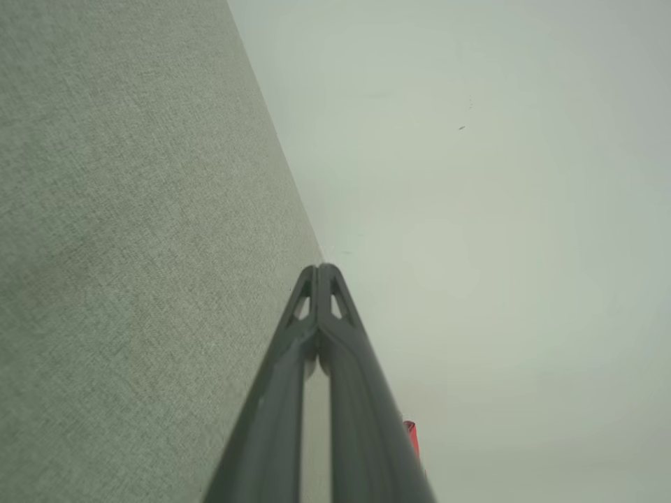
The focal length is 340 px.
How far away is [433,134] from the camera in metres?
0.58

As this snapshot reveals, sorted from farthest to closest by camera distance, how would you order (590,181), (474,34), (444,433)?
1. (444,433)
2. (590,181)
3. (474,34)

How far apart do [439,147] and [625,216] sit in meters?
0.36

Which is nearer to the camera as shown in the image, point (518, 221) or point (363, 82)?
point (363, 82)

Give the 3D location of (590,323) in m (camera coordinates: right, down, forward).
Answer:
(0.542, 0.154, 0.736)

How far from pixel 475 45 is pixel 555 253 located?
1.326ft

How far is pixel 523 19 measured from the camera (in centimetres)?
50.6

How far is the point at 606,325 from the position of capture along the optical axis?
73.6 centimetres

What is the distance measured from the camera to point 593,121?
1.822 feet

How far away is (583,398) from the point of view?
0.84 m

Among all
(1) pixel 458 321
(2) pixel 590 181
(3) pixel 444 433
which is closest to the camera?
(2) pixel 590 181

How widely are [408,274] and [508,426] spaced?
0.56 m

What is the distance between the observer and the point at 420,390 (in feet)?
2.82

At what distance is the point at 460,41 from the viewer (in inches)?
20.51

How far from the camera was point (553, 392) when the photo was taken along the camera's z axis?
0.84 metres

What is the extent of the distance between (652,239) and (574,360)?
312 mm

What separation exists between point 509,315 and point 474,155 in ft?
1.18

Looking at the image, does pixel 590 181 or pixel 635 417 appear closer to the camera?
pixel 590 181

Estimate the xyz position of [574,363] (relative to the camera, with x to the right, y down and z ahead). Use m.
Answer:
(0.550, 0.258, 0.791)

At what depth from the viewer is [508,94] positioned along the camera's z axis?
551 mm

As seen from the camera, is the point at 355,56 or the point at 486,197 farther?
the point at 486,197

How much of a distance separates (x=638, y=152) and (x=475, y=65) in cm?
30.4

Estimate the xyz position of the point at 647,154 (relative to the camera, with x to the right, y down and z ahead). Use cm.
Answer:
(50.3, -15.7, 56.5)
